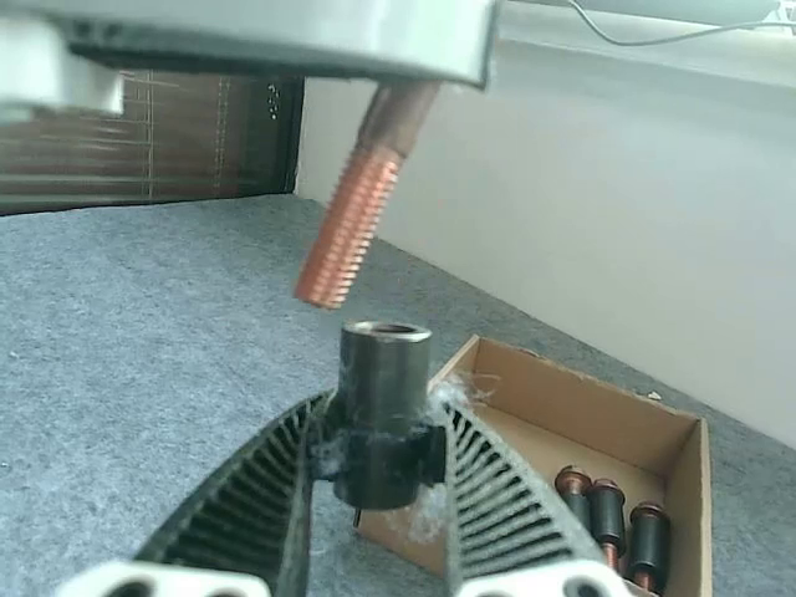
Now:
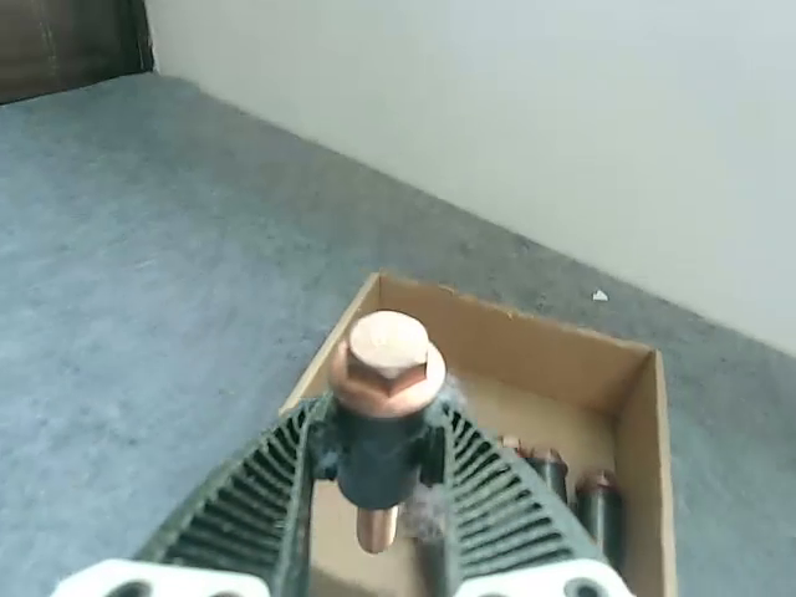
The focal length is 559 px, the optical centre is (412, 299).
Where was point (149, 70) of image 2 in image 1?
[290, 192]
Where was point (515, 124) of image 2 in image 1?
[587, 252]
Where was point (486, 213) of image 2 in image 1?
[557, 322]
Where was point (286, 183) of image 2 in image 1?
[394, 282]
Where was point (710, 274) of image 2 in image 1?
[749, 385]
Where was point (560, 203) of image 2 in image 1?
[621, 317]
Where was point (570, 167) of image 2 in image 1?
[630, 288]
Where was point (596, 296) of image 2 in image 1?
[651, 395]
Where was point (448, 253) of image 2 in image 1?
[524, 346]
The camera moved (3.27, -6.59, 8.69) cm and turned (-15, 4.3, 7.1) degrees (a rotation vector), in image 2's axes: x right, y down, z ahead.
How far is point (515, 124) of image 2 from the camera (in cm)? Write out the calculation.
Same point in image 1: (587, 252)
Lens distortion: small
Corrected for the turn = (587, 252) rotated by (15, -4.3, -7.1) degrees = (535, 80)
Disparity in y = 80 - 124 = -44 px
Pixels from centre = 80 - 299 = -219 px
Depth = (focal length × move down - pixels from centre × move ahead) / disparity = (559 × (-6.59) - (-219) × 8.69) / (-44) = (-3683.81 - (-1903.11)) / (-44) = -1780.7 / (-44) = 40.5 cm
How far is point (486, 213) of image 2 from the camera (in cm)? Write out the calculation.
Same point in image 1: (557, 322)
Lens distortion: small
Corrected for the turn = (557, 322) rotated by (15, -4.3, -7.1) degrees = (509, 159)
Disparity in y = 159 - 213 = -54 px
Pixels from centre = 159 - 299 = -140 px
Depth = (focal length × move down - pixels from centre × move ahead) / disparity = (559 × (-6.59) - (-140) × 8.69) / (-54) = (-3683.81 - (-1216.6)) / (-54) = -2467.21 / (-54) = 45.7 cm
